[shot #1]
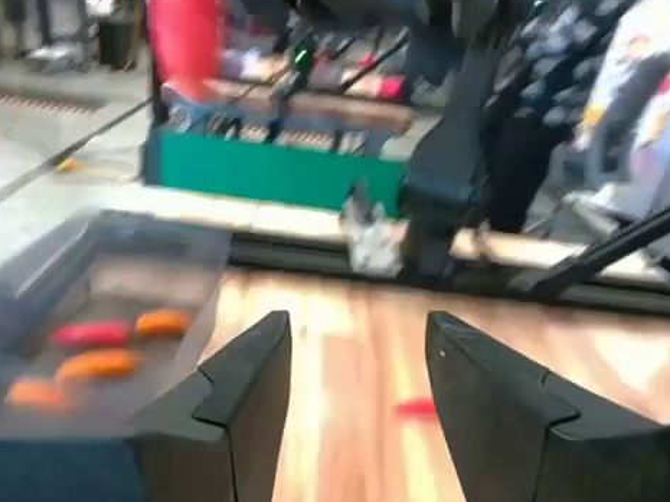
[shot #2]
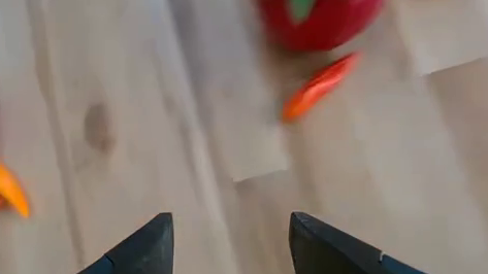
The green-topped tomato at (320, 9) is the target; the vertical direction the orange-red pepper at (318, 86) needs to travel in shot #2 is up.
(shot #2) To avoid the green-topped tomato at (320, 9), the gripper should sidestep left.
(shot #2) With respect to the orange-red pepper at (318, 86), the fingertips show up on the left side of the frame.
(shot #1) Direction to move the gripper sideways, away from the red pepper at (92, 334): right.
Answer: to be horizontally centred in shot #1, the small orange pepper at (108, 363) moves right.
